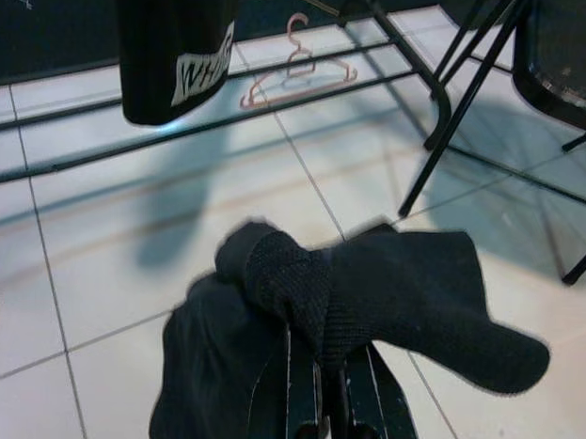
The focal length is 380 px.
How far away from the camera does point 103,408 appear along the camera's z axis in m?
0.634

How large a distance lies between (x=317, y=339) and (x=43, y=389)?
0.756 meters

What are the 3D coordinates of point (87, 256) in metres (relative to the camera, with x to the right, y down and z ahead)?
(-0.413, 0.074, 0.757)

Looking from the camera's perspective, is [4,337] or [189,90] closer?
[189,90]

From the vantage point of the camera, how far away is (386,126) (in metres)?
1.024

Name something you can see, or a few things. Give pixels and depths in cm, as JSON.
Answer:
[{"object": "floppy black garment", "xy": [366, 306], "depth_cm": 8.8}]

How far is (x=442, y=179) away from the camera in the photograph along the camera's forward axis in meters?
0.963

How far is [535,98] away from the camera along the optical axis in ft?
1.879

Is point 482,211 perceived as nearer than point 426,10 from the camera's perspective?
Yes

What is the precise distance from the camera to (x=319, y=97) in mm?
919

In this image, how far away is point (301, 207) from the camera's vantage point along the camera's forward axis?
2.913ft

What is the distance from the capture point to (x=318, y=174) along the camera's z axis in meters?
0.930

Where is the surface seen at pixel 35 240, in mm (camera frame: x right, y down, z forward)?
(-516, 42, 751)

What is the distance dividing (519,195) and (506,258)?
20.6cm

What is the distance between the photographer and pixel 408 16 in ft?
4.072

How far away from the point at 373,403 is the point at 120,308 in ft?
2.485

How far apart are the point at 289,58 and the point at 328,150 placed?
30.4 cm
